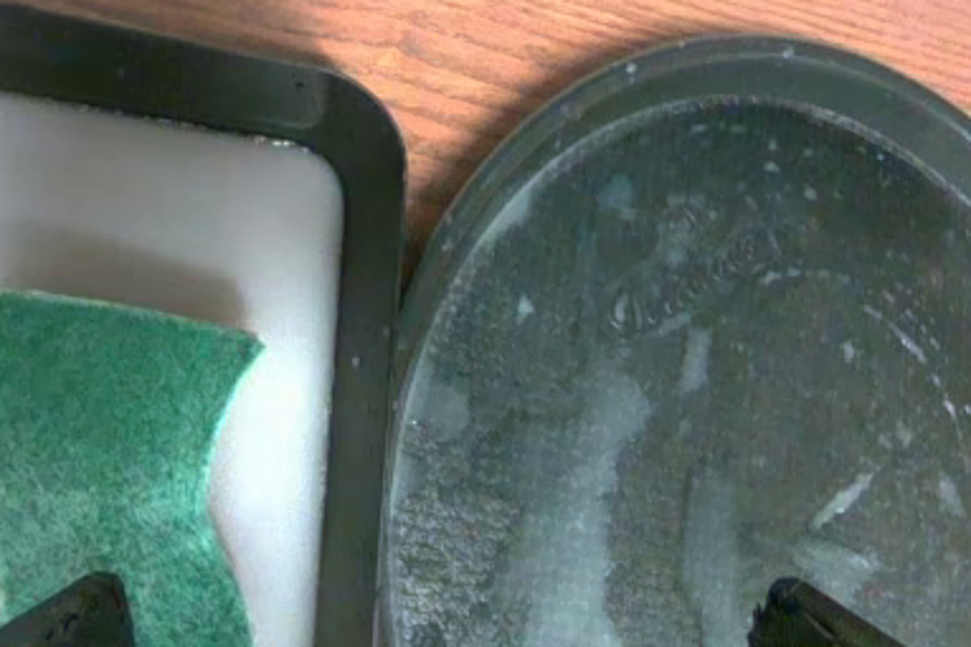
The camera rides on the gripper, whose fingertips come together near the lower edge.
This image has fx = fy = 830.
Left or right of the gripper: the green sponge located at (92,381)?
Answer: Left.
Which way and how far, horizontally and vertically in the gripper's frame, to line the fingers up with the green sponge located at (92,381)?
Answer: Left by 8.0 cm; down by 2.1 cm.
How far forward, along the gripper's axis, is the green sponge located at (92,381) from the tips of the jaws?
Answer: Approximately 9.2 cm.
